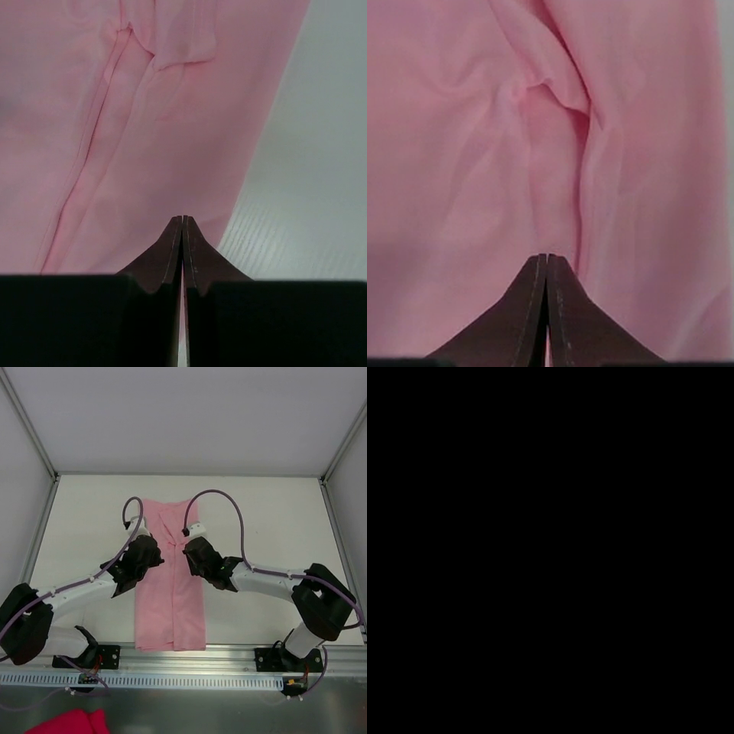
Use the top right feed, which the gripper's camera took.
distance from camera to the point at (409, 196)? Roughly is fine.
9 inches
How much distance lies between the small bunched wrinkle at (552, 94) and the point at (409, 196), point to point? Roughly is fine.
3 inches
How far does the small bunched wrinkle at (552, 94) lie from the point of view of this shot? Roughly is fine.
10 inches
